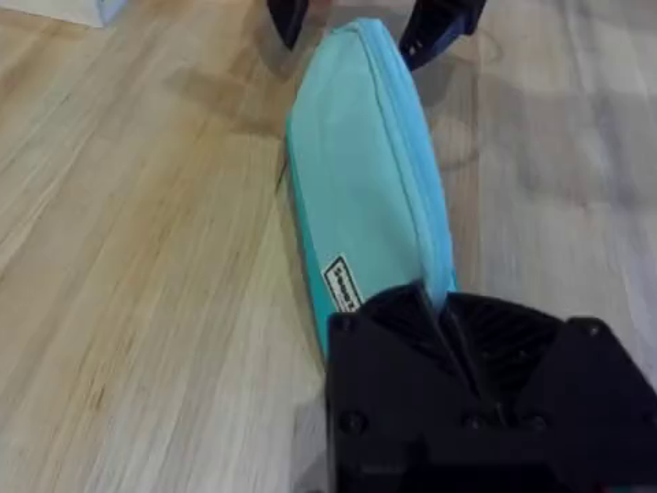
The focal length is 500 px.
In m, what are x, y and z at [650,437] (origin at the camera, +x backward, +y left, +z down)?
(-0.092, -0.059, 0.035)

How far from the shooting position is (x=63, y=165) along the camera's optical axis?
1.086 feet

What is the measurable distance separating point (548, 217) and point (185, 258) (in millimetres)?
238

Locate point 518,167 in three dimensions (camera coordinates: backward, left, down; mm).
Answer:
(-362, -136, -56)

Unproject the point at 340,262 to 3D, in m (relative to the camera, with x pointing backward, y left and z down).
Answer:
(-0.226, -0.005, 0.007)

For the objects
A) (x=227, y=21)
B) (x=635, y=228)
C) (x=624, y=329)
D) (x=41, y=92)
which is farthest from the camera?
(x=227, y=21)

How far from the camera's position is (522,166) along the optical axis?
1.190 ft

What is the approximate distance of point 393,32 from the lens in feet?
1.461

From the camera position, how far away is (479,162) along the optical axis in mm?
362

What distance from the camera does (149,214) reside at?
1.027 feet

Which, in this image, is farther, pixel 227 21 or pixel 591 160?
pixel 227 21

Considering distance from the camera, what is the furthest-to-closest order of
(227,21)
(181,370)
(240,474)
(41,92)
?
(227,21) → (41,92) → (181,370) → (240,474)

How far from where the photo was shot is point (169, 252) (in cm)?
29.9

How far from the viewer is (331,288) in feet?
0.751

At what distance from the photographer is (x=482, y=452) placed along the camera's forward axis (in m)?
0.090

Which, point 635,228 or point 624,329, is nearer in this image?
point 624,329

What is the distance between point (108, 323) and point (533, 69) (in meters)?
0.386

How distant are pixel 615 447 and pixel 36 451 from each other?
244 millimetres

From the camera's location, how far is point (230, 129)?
0.361 metres

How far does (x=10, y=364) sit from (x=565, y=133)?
39.9cm

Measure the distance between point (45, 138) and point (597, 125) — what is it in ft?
1.343

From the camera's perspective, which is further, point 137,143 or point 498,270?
point 137,143

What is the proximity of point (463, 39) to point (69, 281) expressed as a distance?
374 millimetres
